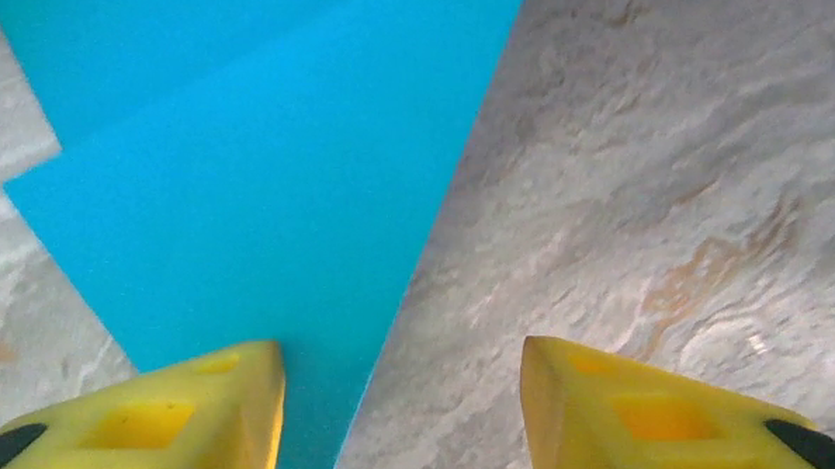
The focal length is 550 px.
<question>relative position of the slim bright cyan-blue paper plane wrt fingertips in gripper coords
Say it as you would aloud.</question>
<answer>twenty-nine millimetres to the left; forty-five millimetres up; twelve millimetres forward</answer>
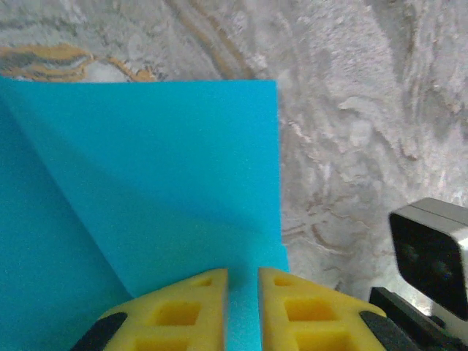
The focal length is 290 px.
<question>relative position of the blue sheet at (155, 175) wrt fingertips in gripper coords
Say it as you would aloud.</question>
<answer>twenty-five millimetres to the left; thirty-seven millimetres up; five millimetres forward</answer>
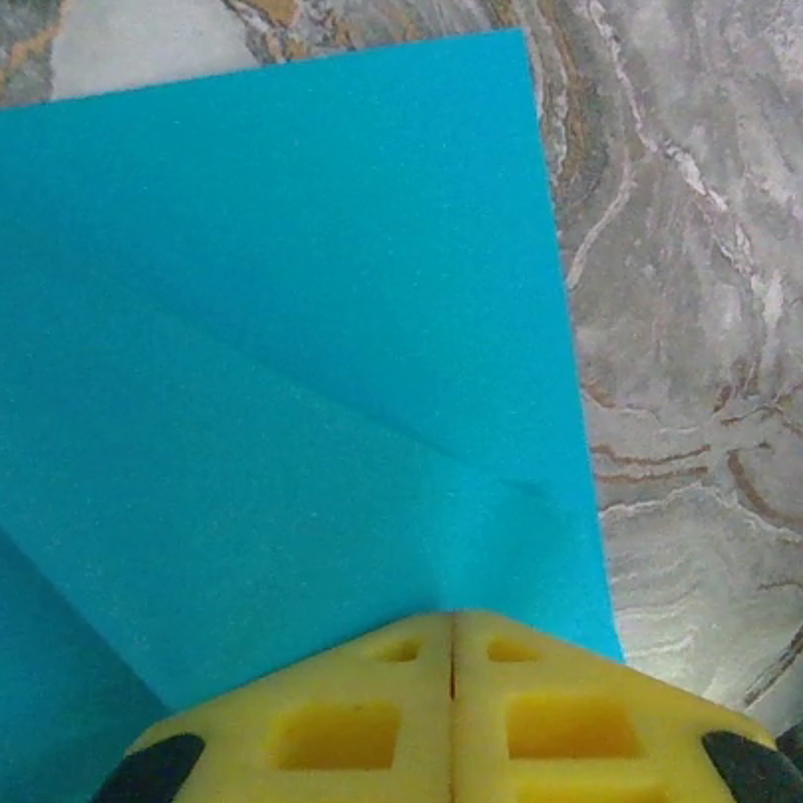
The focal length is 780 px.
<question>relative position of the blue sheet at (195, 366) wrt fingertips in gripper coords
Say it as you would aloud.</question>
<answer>twenty-four millimetres to the left; forty millimetres up; three millimetres back</answer>
